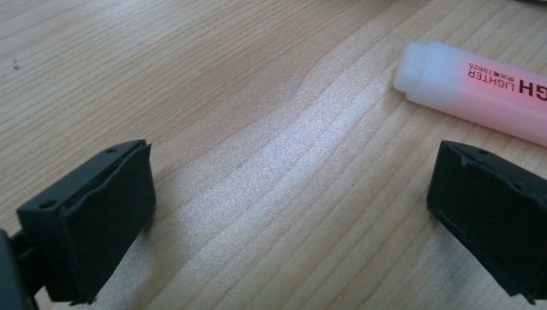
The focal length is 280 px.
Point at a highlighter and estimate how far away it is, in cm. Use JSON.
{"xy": [477, 91], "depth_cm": 9.9}
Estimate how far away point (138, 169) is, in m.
0.075
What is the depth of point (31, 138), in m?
0.104
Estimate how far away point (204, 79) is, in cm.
11.5
